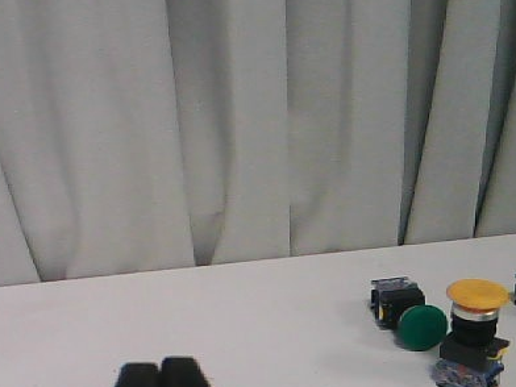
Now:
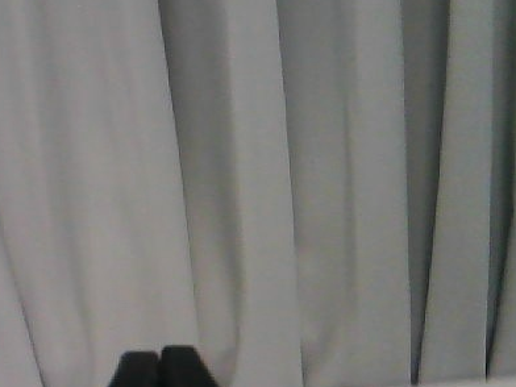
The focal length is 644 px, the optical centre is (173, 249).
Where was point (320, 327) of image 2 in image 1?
[309, 185]
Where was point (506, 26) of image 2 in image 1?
out of view
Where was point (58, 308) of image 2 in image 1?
[40, 167]
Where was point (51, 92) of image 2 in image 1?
out of view
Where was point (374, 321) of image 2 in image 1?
[365, 179]
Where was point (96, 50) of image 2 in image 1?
out of view
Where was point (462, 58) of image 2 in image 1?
out of view
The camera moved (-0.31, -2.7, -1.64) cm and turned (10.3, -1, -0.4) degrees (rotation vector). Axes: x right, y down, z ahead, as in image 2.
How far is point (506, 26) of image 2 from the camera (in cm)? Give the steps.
In image 1: out of view, so can't triangulate
Estimated depth ~ 62.4 cm
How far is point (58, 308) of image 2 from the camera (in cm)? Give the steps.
In image 1: (40, 167)
Lens distortion: small
Without the rotation = (40, 167) rotated by (-10.3, 1, 0.4) degrees = (53, 282)
Shift in y = 282 - 308 = -26 px
Pixels from centre = 282 - 249 = 33 px
Depth = (focal length * move down - pixels from centre * move ahead) / shift = (644 * (-2.7) - 33 * (-1.64)) / (-26) = (-1738.8 - (-54.12)) / (-26) = -1684.68 / (-26) = 64.8 cm
